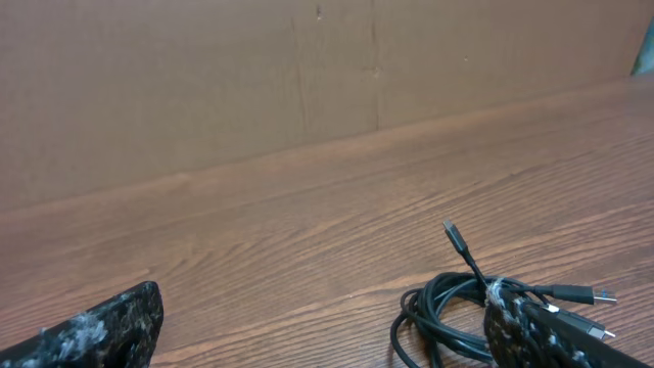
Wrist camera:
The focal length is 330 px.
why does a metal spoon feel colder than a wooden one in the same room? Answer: Metal conducts heat away from your hand faster than wood does.
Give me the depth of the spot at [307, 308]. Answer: 30.5 centimetres
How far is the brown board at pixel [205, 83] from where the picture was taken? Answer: 54.5 centimetres
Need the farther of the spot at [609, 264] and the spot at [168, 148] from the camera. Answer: The spot at [168, 148]
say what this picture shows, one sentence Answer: A coiled bundle of black cables with connectors lies on a brown wood-grain surface, with two dark gripper fingers at the bottom edge.
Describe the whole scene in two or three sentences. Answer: A brown wood-grain surface fills most of the view, with a plain tan-brown panel behind it. Black cables with several connector ends are coiled at the lower right, partly hidden by a dark gripper finger with whitish speckles. A second similar finger is at the lower left, and a bit of something teal shows at the upper right edge.
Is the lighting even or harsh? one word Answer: Even
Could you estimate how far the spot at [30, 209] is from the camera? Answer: 53.7 centimetres
